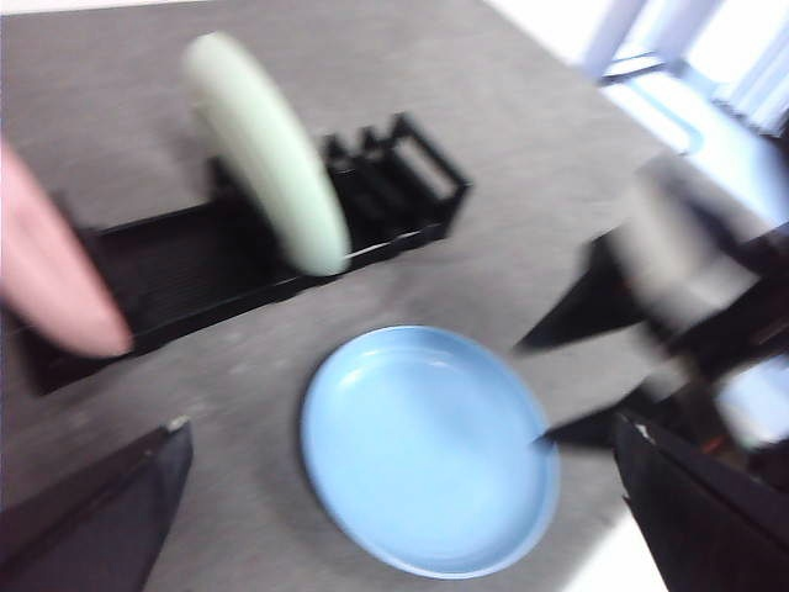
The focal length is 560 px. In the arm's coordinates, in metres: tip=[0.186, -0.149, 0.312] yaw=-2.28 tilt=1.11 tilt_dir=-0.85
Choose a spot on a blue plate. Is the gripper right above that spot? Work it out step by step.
Blue plate: pixel (428, 468)
Spot straight below the gripper: below the picture
Gap right in the picture ≈ 0.094 m
Gap up in the picture ≈ 0.130 m
Picture right, in the arm's axes = (cos(yaw), sin(yaw)) = (cos(-2.28), sin(-2.28)) = (-0.651, -0.759)
Picture up, in the arm's axes = (-sin(yaw), cos(yaw)) = (0.759, -0.651)
Move = gap right * picture right + gap up * picture up = 0.094 * (-0.651, -0.759) + 0.130 * (0.759, -0.651) = (0.037, -0.156) m
Goal = tip + move = (0.186, -0.149) + (0.037, -0.156) = (0.223, -0.305) m
Length of the move = sqrt(0.037^2 + (-0.156)^2) = 0.160 m
Lined up (within 0.02 m)? 0.160 >= 0.02, so no
